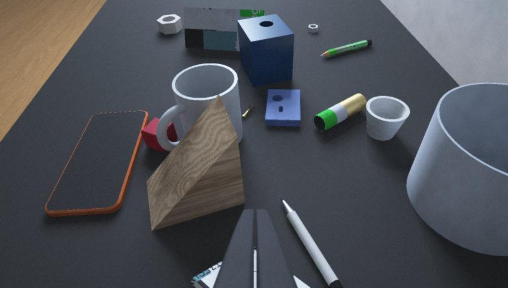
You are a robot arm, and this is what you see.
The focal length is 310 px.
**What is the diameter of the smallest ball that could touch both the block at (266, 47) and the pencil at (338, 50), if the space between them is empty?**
6.3 centimeters

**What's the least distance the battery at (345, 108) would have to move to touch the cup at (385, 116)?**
1.8 centimeters

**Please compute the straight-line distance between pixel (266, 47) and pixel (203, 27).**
16.6 centimeters

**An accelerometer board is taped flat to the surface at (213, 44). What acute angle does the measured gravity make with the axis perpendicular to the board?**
68°

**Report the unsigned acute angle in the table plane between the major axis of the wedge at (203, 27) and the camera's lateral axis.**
12°

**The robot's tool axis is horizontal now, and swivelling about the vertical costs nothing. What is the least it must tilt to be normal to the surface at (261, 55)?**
0°

